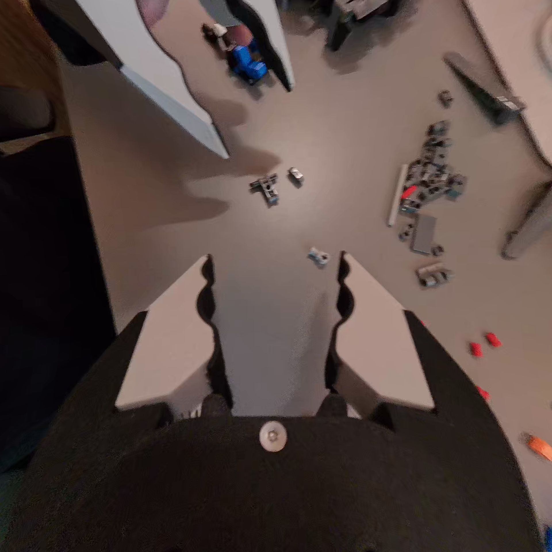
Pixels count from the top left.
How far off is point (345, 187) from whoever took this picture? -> ~19.7 cm
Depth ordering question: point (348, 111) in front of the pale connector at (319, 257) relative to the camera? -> no
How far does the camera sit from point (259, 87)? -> ~20.6 cm
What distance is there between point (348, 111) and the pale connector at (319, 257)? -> ~13.9 cm
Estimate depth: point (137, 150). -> ~19.3 cm
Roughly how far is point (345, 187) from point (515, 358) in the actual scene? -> ~19.2 cm
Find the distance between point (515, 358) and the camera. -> ~18.2 cm
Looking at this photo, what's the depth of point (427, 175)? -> ~19.5 cm
